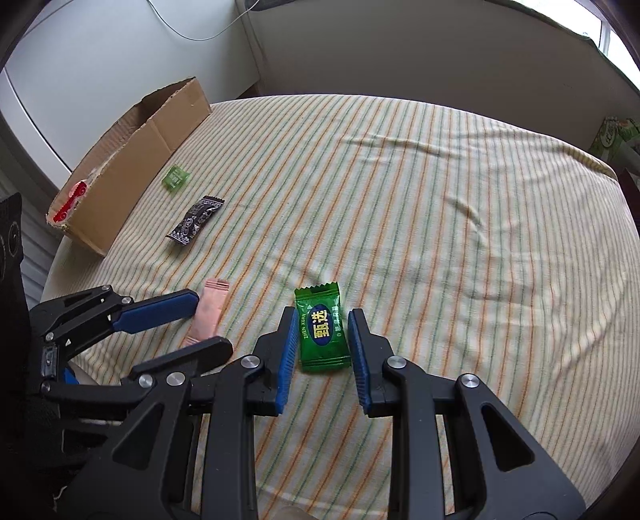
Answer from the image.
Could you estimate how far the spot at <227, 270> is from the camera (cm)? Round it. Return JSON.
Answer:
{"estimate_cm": 16}
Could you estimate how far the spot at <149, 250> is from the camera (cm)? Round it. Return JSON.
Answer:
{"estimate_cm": 18}
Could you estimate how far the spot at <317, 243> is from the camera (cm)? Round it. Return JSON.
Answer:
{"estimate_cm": 16}
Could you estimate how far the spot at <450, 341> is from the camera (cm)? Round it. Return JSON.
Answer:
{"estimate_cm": 11}
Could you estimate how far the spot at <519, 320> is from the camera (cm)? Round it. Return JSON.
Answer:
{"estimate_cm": 11}
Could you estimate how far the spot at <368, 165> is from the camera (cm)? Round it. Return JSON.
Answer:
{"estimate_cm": 18}
